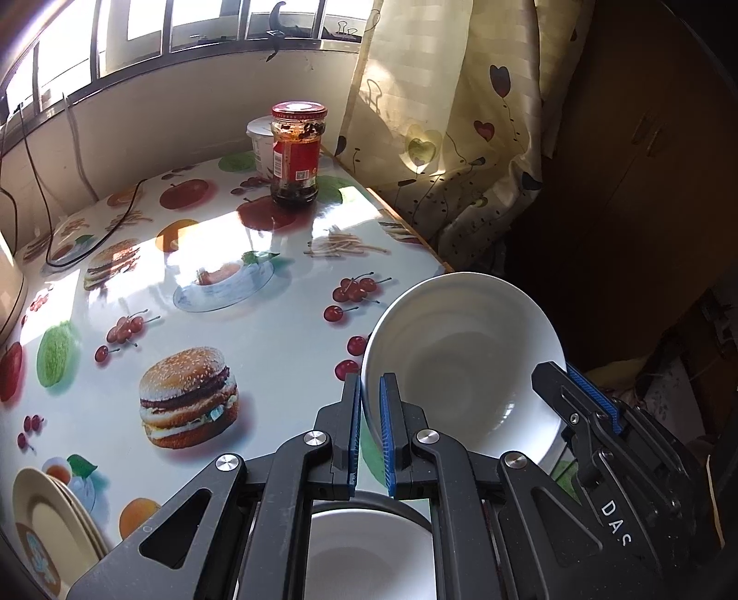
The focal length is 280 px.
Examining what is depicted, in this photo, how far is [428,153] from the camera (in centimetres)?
42.1

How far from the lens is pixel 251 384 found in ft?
0.685

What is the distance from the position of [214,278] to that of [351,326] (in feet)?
0.493

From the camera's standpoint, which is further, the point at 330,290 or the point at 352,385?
the point at 330,290

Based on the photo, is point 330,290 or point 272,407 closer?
point 272,407

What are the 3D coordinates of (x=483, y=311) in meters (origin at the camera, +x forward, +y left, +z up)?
(0.153, -0.066, -0.001)

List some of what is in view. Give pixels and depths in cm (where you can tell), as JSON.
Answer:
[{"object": "food-print table", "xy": [258, 300], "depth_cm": 25.7}, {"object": "black cable", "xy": [78, 259]}, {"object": "white tub", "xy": [261, 141], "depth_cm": 32.2}, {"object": "curtain", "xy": [443, 129], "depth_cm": 39.2}, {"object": "red-lidded jar", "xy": [295, 157], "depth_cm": 29.0}]

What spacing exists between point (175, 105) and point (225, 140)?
0.430ft

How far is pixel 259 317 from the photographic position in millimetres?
246

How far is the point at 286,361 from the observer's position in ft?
0.745

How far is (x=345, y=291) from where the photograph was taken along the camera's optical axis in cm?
28.2

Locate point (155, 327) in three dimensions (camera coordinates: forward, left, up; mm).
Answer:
(215, 202, -16)

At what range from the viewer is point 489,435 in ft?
0.480

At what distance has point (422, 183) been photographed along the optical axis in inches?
19.04

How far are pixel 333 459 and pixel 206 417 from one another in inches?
6.47

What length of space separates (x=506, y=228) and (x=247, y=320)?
0.496 meters

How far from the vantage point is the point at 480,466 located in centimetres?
6.7

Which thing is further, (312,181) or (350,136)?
(350,136)
